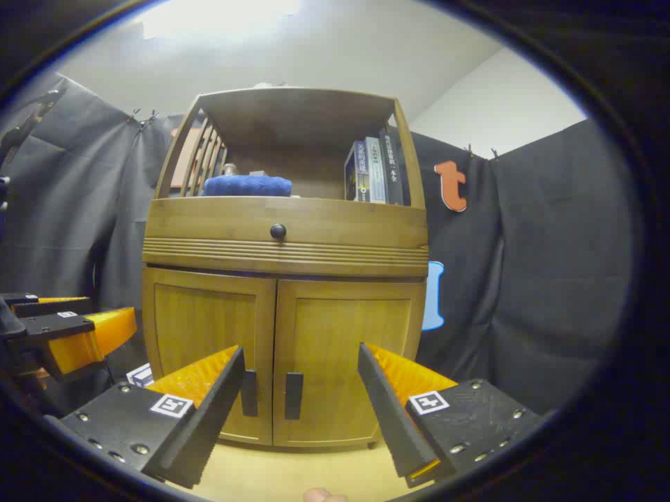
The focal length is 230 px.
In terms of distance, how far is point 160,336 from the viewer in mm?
275

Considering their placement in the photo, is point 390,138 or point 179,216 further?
point 390,138

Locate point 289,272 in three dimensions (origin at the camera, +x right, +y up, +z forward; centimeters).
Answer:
(-6.8, -3.8, 33.5)

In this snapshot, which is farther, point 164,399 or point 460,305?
point 460,305

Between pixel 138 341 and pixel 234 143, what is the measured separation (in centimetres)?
90.3

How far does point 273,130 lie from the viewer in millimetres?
660

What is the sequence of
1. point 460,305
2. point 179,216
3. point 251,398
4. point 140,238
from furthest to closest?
1. point 460,305
2. point 140,238
3. point 179,216
4. point 251,398

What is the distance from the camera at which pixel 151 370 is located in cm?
25.6

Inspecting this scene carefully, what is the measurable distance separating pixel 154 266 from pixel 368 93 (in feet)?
2.38

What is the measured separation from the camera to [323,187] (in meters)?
0.79

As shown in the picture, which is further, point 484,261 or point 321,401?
point 484,261

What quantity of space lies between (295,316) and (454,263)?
793 mm

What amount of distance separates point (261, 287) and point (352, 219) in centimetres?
19.6

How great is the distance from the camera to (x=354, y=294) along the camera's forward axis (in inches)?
13.64

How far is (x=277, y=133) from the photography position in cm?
68.4

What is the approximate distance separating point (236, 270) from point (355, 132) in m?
0.67

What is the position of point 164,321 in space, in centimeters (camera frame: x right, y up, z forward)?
(-28.6, -13.7, 28.1)

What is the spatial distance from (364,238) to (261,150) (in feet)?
2.20

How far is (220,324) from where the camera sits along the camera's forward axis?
0.30 m

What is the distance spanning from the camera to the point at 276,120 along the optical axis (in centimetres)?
61.0

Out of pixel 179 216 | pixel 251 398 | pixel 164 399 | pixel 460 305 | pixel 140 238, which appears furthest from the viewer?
pixel 460 305

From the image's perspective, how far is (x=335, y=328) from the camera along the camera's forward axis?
337mm

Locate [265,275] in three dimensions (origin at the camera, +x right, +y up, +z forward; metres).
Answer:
(-0.108, -0.043, 0.334)
